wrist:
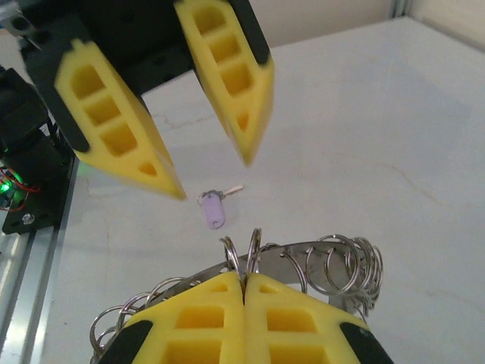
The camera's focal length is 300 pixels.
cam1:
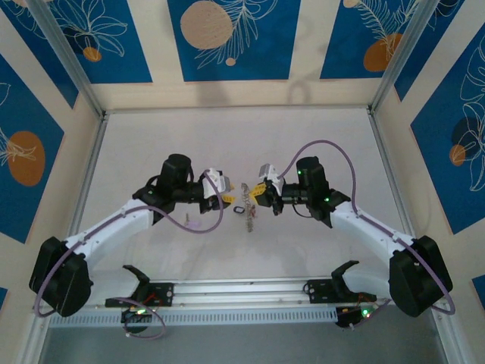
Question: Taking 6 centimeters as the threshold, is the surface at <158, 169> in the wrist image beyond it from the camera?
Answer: yes

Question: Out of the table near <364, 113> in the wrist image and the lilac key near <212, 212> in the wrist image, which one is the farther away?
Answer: Of the two, the table near <364, 113> in the wrist image and the lilac key near <212, 212> in the wrist image, the farther is the table.

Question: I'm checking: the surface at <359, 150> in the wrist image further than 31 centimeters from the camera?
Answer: yes

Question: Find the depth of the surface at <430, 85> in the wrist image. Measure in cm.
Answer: The surface at <430, 85> in the wrist image has a depth from the camera of 46.9 centimeters.

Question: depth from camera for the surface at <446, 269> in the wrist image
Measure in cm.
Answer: Along the camera's viewing axis, the surface at <446, 269> in the wrist image is 27.0 centimeters out.

